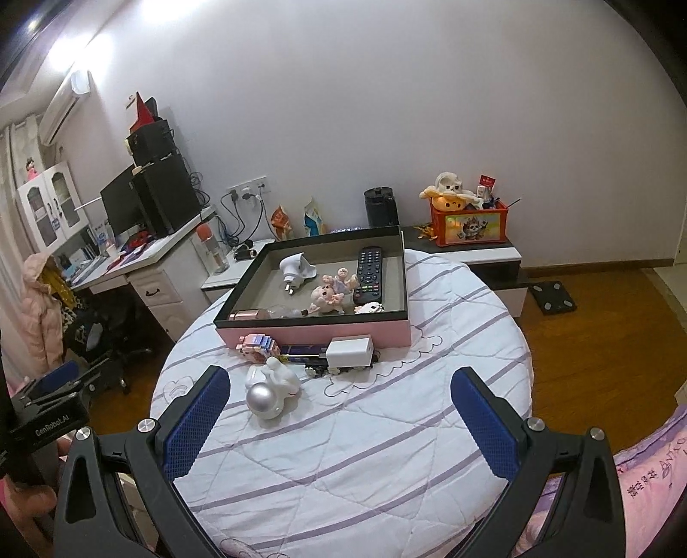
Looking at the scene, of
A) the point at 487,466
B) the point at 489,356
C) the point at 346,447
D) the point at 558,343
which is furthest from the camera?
the point at 558,343

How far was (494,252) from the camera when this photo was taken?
0.950 metres

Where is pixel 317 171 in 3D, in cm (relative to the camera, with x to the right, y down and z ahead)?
(-10.3, -59.1, 117.1)

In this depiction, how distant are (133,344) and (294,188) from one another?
168.2cm

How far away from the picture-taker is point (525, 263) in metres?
1.287

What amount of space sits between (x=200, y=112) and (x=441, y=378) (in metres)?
1.512

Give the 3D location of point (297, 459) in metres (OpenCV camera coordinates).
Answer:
(-0.043, 0.173, 0.236)

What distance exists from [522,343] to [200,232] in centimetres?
127.2

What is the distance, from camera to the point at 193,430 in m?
0.073

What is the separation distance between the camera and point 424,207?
1.210m

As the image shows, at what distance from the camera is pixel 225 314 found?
397 mm

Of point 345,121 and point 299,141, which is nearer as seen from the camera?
point 345,121

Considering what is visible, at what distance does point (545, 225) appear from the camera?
1116mm

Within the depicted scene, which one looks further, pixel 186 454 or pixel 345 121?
pixel 345 121

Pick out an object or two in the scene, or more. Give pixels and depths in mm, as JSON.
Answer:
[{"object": "remote", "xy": [369, 275], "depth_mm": 437}, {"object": "tray", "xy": [318, 333], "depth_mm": 338}]

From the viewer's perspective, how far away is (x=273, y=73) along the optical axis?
87.0 centimetres

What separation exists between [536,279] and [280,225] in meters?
1.520

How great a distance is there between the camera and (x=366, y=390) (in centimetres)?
29.1
